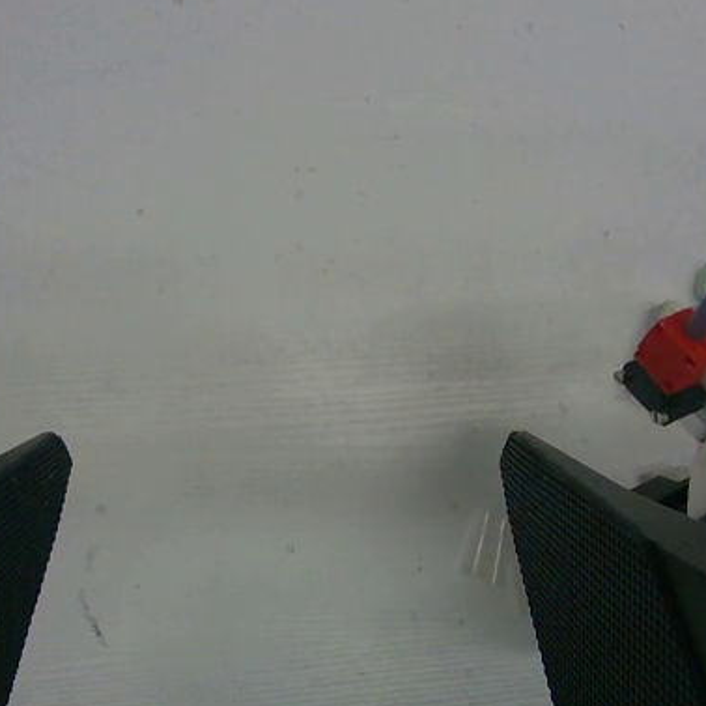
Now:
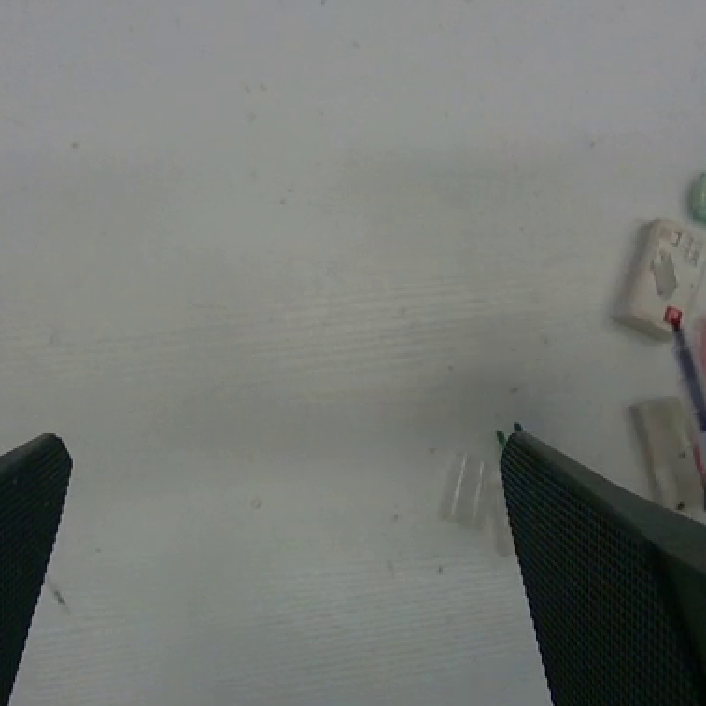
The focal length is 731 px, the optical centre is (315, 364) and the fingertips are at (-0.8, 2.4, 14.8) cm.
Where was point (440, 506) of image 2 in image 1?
[463, 561]
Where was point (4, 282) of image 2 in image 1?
[67, 331]
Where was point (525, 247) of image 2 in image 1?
[545, 322]
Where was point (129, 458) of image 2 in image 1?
[171, 500]
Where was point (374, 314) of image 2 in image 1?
[405, 377]
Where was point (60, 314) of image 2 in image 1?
[116, 363]
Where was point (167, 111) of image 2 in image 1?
[221, 187]
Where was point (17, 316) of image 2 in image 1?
[77, 362]
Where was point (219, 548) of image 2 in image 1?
[251, 590]
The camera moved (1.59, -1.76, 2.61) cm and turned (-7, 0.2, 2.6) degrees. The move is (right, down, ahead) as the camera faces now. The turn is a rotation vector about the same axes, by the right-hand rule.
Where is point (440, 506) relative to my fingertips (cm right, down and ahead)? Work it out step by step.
In image 1: (463, 561)
Lens distortion: small
Corrected for the turn = (463, 561) rotated by (7, -0.2, -2.6) degrees = (463, 461)
Disparity in y = 461 - 506 = -45 px
Pixels from centre = 461 - 364 = 97 px
Depth = (focal length × move down - pixels from centre × move ahead) / disparity = (731 × (-1.76) - 97 × 2.61) / (-45) = (-1286.56 - 253.17) / (-45) = -1539.73 / (-45) = 34.2 cm
Right of the camera = (x - centre x) × depth / focal length = (440 - 315) × 34.2 / 731 = 5.8 cm
Down from the camera = (y - centre y) × depth / focal length = (506 - 364) × 34.2 / 731 = 6.6 cm
From the fingertips = (right, down, depth) - fingertips = (5.8, 6.6, 34.2) - (-0.8, 2.4, 14.8) = (6.6, 4.2, 19.4) cm
Between the fingers? no
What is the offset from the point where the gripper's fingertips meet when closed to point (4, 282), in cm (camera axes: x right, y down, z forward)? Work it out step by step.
In image 1: (67, 331)
Lens distortion: small
Corrected for the turn = (67, 331) rotated by (7, -0.2, -2.6) degrees = (58, 252)
Disparity in x = 58 - 4 = 54 px
Pixels from centre = 58 - 315 = -257 px
Depth = (focal length × move right - pixels from centre × move ahead) / disparity = (731 × 1.59 - (-257) × 2.61) / 54 = (1162.29 - (-670.77)) / 54 = 1833.06 / 54 = 33.9 cm
Right of the camera = (x - centre x) × depth / focal length = (4 - 315) × 33.9 / 731 = -14.4 cm
Down from the camera = (y - centre y) × depth / focal length = (282 - 364) × 33.9 / 731 = -3.8 cm
From the fingertips = (right, down, depth) - fingertips = (-14.4, -3.8, 33.9) - (-0.8, 2.4, 14.8) = (-13.6, -6.2, 19.1) cm
Between the fingers? no
